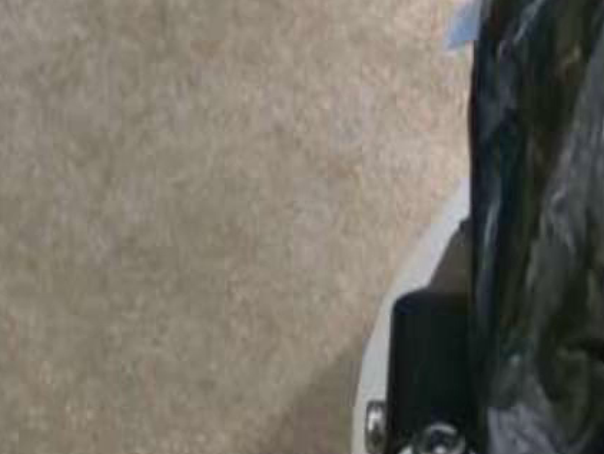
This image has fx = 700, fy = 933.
point [405, 235] distance from lens ... 18.0in.
deeper of point [528, 325] and point [135, 353] ... Point [135, 353].
point [514, 436] distance to camera ... 3.2in.
